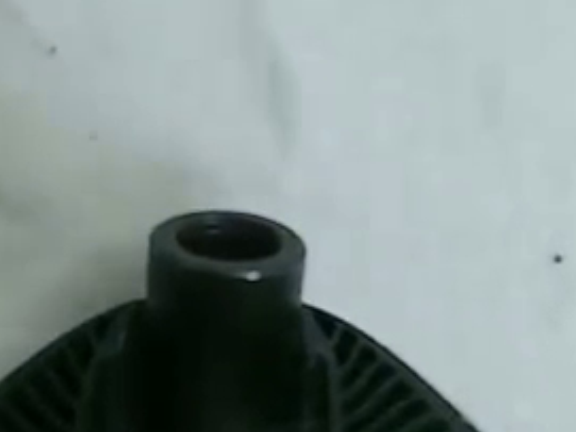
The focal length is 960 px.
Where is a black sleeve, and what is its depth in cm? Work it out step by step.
Location: (219, 418)
Edges: (134, 367), (306, 377)
Apparent size = sqrt((306 - 134)^2 + (377 - 367)^2) = 172 px
Physical size: about 2.3 cm
Distance from the camera = focal length * physical size / apparent size = 960 * 2.3 / 172 = 12.8 cm
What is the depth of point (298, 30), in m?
0.14
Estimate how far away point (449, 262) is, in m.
0.14
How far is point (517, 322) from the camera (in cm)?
14.4
